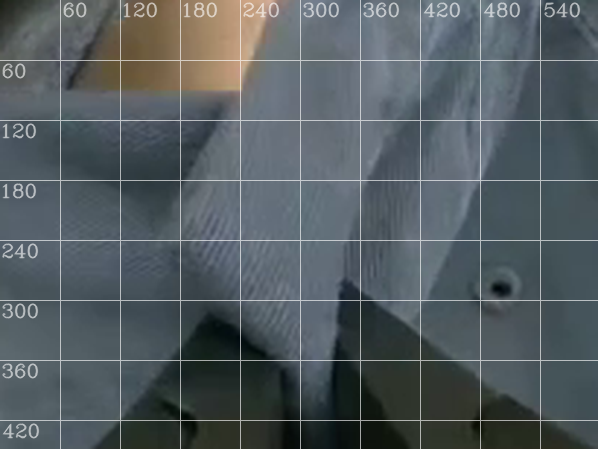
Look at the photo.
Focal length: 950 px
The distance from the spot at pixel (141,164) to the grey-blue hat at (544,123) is 2.3 inches.
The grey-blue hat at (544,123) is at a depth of 5.3 inches.
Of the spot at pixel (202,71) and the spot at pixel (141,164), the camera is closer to the spot at pixel (141,164).
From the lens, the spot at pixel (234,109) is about 4.2 inches away.
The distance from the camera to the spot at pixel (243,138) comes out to 4.0 inches.
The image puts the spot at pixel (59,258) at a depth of 4.6 inches.
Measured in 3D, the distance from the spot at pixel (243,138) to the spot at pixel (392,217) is 0.9 inches.
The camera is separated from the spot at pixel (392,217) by 4.6 inches.
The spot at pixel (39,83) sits 5.1 inches from the camera.
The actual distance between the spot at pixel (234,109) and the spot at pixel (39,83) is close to 1.5 inches.
